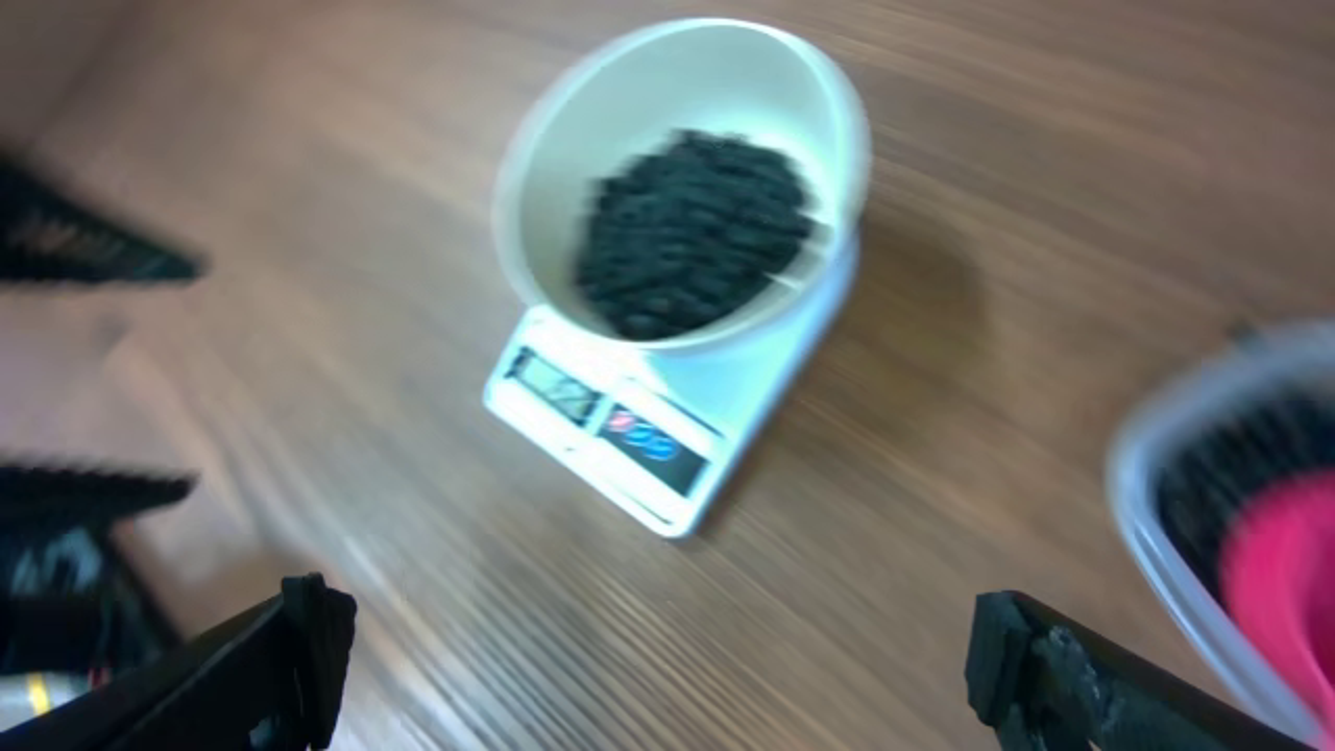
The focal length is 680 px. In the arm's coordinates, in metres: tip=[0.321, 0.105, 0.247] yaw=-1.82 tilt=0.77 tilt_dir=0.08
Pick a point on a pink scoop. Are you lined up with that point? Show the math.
Pink scoop: pixel (1277, 562)
Spot straight below the gripper: (822, 592)
Gap right in the image ≈ 0.153 m
Gap up in the image ≈ 0.012 m
Image right, in the arm's axes = (cos(yaw), sin(yaw)) = (cos(-1.82), sin(-1.82)) = (-0.247, -0.969)
Image up, in the arm's axes = (-sin(yaw), cos(yaw)) = (0.969, -0.247)
Move = gap right * image right + gap up * image up = 0.153 * (-0.247, -0.969) + 0.012 * (0.969, -0.247) = (-0.026, -0.151) m
New position = tip + move = (0.321, 0.105) + (-0.026, -0.151) = (0.295, -0.046) m
Distance to move = sqrt((-0.026)^2 + (-0.151)^2) = 0.153 m
Lined up (within 0.02 m)? 0.153 >= 0.02, so no
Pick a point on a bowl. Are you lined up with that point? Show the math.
Bowl: pixel (720, 76)
Spot straight below the gripper: (822, 592)
Gap right in the image ≈ -0.028 m
Gap up in the image ≈ 0.249 m
Image right, in the arm's axes = (cos(yaw), sin(yaw)) = (cos(-1.82), sin(-1.82)) = (-0.247, -0.969)
Image up, in the arm's axes = (-sin(yaw), cos(yaw)) = (0.969, -0.247)
Move = gap right * image right + gap up * image up = -0.028 * (-0.247, -0.969) + 0.249 * (0.969, -0.247) = (0.248, -0.034) m
New position = tip + move = (0.321, 0.105) + (0.248, -0.034) = (0.569, 0.071) m
Distance to move = sqrt(0.248^2 + (-0.034)^2) = 0.250 m
Lined up (within 0.02 m)? 0.250 >= 0.02, so no
